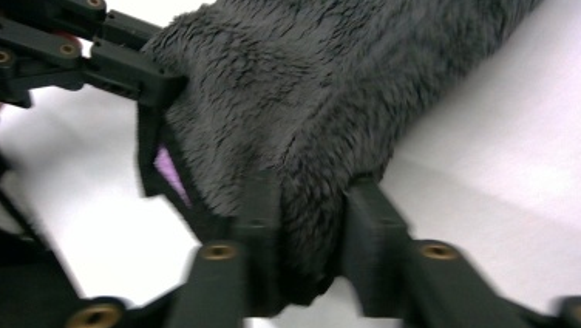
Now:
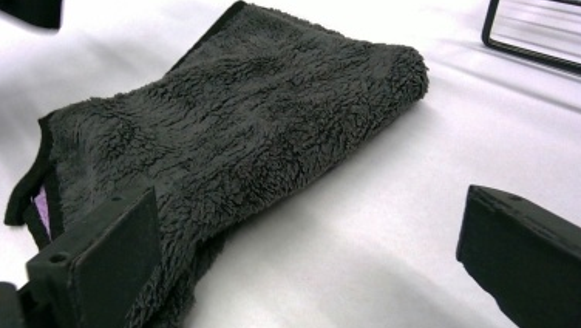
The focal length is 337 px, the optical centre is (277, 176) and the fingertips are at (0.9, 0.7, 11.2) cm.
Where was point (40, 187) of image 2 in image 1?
[159, 148]
